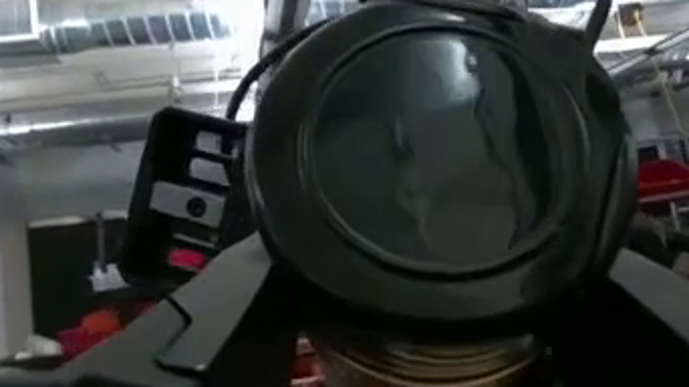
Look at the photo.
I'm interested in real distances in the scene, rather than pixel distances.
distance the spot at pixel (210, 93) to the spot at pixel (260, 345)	509.9 centimetres
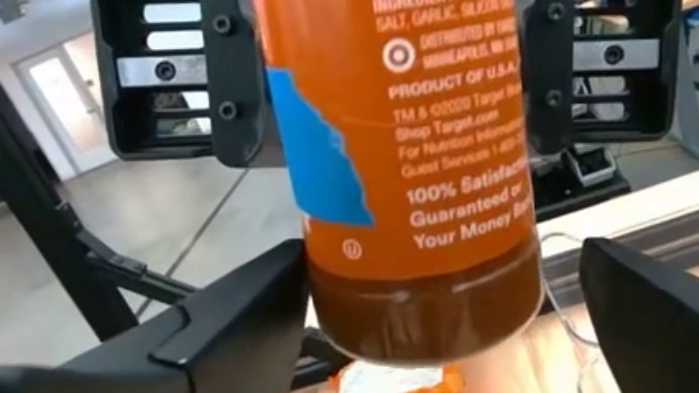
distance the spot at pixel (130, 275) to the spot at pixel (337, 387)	25.4 centimetres
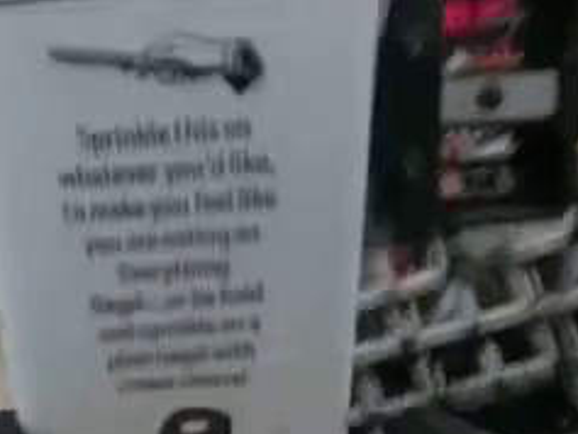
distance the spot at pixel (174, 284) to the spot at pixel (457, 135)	11.6 centimetres
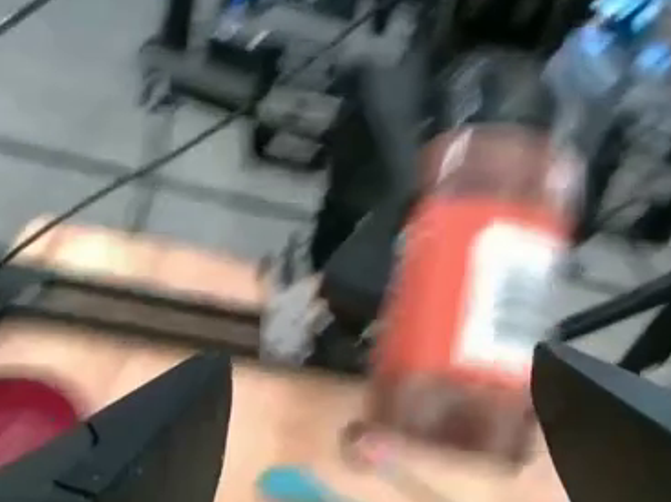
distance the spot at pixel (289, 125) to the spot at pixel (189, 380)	17.4 centimetres
